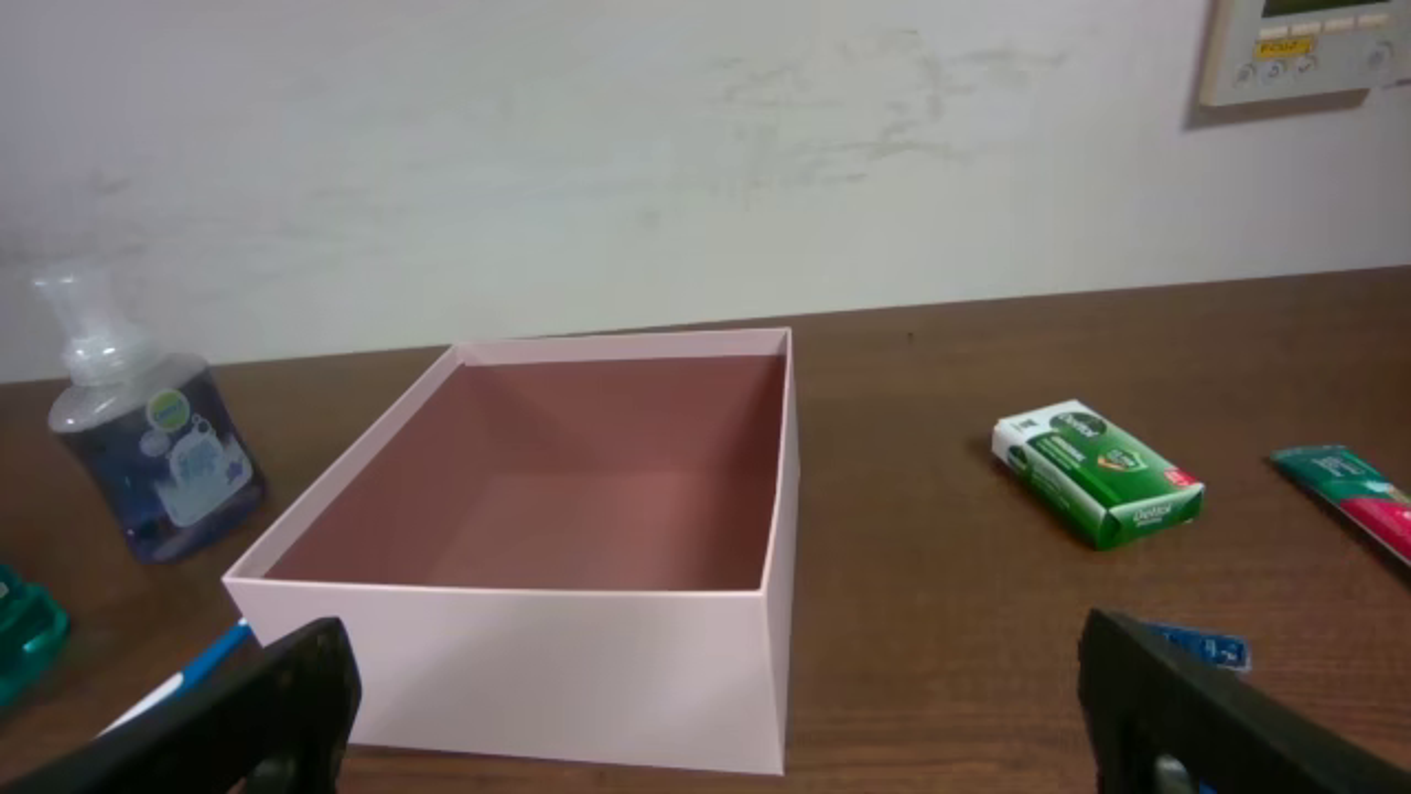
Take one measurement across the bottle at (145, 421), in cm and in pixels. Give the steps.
True size ≈ 17.0 cm
Opposite edges: (48, 273), (220, 535)
Size in the image = √((220 − 48)² + (535 − 273)²) = 313 px
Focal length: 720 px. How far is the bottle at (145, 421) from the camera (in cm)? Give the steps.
Distance = focal length × true size / size in the image = 720 × 17.0 / 313 = 39.1 cm
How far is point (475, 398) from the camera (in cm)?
42.4
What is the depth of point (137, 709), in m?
0.318
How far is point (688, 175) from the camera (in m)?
0.580
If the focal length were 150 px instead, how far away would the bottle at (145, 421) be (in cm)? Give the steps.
Distance = focal length × true size / size in the image = 150 × 17.0 / 313 = 8.1 cm
